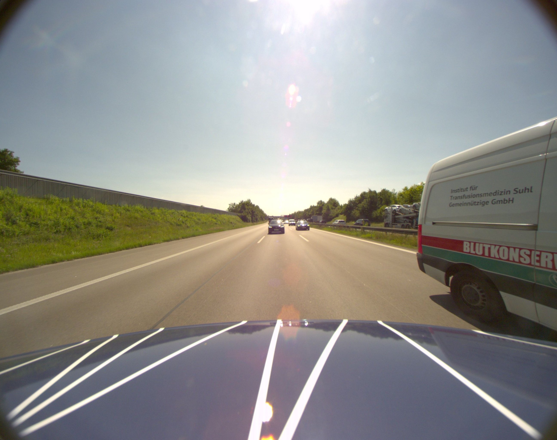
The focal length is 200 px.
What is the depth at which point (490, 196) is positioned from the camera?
2692 mm

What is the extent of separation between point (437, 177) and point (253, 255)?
25.0ft

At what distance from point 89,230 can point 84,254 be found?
6866 millimetres

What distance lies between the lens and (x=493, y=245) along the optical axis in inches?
99.1

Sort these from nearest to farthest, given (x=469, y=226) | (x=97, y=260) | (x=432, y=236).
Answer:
(x=469, y=226)
(x=432, y=236)
(x=97, y=260)

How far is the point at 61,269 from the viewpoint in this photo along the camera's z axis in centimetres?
798

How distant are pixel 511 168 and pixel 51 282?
10.9m

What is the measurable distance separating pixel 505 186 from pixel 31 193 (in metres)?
24.8

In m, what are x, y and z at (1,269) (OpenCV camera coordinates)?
(-10.12, 1.71, 7.11)

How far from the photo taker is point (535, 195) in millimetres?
2154

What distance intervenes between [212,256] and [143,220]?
1863cm

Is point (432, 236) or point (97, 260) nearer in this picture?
point (432, 236)

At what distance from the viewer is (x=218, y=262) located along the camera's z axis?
26.6 ft

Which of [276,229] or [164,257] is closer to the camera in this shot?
[164,257]

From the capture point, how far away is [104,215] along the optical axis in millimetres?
18815

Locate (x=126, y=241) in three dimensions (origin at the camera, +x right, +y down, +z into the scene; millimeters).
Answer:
(-13090, 1660, 16713)

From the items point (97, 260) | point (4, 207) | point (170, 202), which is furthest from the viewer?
point (170, 202)

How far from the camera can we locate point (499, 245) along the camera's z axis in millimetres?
2434

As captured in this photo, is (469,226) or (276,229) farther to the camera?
(276,229)

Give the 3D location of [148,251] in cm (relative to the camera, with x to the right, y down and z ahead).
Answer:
(-832, 184, 1238)

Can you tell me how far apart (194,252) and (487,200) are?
11.4 meters

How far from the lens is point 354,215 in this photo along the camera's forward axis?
3045 inches

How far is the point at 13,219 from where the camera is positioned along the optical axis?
451 inches
